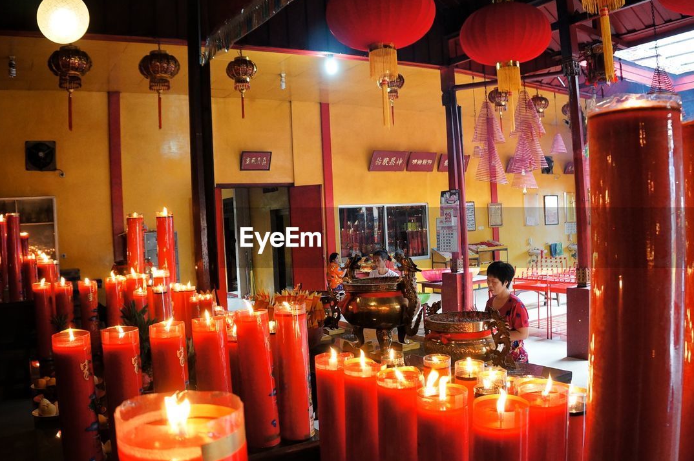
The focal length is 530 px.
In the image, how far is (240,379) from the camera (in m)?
1.14

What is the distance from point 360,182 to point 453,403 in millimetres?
7867

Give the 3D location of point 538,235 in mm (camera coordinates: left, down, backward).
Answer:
(-4095, 107, -11301)

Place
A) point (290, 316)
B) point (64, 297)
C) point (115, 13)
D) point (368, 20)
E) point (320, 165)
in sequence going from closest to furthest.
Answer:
point (290, 316) < point (64, 297) < point (368, 20) < point (115, 13) < point (320, 165)

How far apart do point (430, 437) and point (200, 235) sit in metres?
2.22

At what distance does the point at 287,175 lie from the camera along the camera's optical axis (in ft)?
25.8

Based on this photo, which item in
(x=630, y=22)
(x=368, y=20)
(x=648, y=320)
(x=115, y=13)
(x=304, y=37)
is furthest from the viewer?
(x=630, y=22)

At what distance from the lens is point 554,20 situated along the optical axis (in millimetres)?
6016

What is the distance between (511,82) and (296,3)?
102 inches

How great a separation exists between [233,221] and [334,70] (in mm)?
4090

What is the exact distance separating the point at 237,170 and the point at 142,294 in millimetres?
5637

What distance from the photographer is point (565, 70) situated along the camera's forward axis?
15.5ft

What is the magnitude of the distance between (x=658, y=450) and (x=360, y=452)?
0.46 metres

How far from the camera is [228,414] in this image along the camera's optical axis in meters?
0.50

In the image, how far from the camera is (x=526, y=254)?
1106 cm

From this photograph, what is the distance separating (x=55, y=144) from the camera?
6419mm

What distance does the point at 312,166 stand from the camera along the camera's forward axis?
8.03m

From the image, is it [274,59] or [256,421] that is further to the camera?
[274,59]

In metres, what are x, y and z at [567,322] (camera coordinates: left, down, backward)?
(-2.00, 0.84, -4.79)

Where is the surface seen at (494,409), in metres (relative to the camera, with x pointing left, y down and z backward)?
(-0.18, 0.22, -0.64)

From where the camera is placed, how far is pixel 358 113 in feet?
27.8

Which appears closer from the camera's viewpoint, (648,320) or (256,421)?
(648,320)

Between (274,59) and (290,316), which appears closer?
(290,316)
